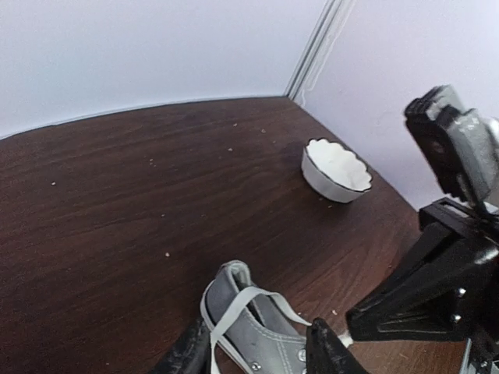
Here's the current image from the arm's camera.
Left or right of the gripper: the white sole?
Answer: left
Gripper-frame vertical error to the white sole? I need it in centimetres.
Answer: down: 12.6 centimetres
Where along the depth axis is the white sole, counting from the camera? I need it in centimetres.
Answer: roughly 20.7 centimetres
